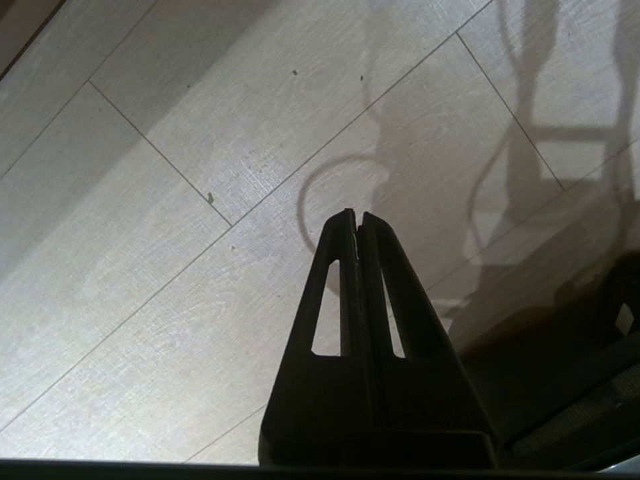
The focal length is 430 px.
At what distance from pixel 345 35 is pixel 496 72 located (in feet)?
0.48

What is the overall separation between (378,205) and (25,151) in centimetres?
36.5

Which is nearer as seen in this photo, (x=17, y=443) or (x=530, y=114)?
(x=530, y=114)

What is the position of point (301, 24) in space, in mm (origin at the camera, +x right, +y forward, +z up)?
(-16, 392, 195)

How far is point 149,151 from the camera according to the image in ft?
1.43

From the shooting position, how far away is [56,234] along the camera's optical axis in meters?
0.47

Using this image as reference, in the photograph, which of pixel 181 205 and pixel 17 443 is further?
pixel 17 443

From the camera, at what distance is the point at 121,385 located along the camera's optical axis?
1.772 feet

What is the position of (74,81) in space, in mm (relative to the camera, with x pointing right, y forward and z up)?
(-235, 412, 151)

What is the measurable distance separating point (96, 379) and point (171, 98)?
360 millimetres

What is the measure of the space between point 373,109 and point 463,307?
0.804ft

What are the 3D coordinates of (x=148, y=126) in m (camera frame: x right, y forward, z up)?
(-0.169, 0.426, 0.112)

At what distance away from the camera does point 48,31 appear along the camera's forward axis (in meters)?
0.40

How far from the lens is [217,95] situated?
1.362 ft

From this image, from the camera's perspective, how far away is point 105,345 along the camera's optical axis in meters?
0.52

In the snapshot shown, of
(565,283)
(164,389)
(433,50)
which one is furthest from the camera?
(164,389)

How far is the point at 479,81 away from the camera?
1.339 feet

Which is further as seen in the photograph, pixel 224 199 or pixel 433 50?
pixel 224 199

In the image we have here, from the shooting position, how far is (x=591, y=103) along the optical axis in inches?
16.30

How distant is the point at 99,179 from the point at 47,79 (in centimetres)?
10.3

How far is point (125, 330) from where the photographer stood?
51.1 centimetres

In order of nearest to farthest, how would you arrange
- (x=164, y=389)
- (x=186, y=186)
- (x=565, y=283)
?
(x=186, y=186) → (x=565, y=283) → (x=164, y=389)

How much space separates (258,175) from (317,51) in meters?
0.13
